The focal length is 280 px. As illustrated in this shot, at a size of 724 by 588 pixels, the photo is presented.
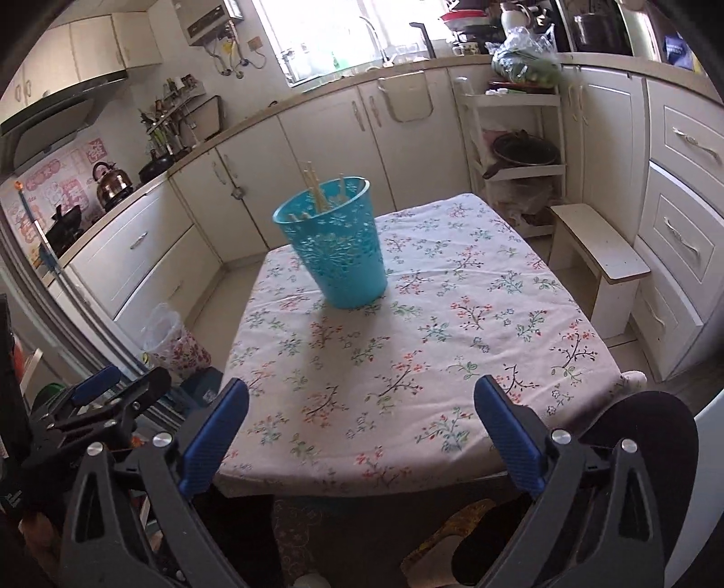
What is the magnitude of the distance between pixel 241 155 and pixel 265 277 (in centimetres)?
93.9

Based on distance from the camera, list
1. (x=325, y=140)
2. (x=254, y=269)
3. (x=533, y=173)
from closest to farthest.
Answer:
(x=533, y=173) → (x=325, y=140) → (x=254, y=269)

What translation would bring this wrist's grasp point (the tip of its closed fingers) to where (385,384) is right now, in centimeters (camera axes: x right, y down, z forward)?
(2.4, 5.4, 16.8)

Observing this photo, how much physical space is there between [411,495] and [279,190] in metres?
1.330

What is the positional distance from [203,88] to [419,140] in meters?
1.501

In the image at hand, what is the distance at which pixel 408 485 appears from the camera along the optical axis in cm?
22.4

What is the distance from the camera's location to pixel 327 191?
38.6 cm

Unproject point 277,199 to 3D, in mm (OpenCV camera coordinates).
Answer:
(-423, -515, 1275)

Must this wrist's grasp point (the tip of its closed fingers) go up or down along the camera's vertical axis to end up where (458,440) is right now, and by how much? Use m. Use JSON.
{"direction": "down", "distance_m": 0.090}

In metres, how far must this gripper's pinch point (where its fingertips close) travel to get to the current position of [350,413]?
0.175

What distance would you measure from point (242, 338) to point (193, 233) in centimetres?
129.3

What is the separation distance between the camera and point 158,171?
3.809 ft

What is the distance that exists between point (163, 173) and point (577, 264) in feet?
6.535

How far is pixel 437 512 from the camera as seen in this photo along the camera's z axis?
1.582ft

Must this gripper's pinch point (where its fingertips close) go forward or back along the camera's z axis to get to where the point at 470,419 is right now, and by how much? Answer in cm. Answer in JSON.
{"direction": "forward", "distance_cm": 10.4}

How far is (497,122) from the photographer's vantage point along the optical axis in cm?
84.6

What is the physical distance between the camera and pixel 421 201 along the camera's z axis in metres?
1.224

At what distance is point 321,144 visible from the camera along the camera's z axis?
1.068 meters

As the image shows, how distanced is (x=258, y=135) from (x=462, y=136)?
90.5 centimetres

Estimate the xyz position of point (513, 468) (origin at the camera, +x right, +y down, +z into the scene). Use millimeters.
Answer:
(50, 55, 70)

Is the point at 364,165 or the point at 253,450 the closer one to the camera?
the point at 253,450

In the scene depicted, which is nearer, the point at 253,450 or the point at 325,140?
the point at 253,450

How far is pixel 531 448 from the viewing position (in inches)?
2.50

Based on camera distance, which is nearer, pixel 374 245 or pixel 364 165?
pixel 374 245

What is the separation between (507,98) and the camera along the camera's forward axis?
24.40 inches

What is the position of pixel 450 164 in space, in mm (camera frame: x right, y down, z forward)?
(383, -607, 1072)

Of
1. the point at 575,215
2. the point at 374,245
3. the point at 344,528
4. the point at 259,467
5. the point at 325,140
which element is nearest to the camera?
the point at 259,467
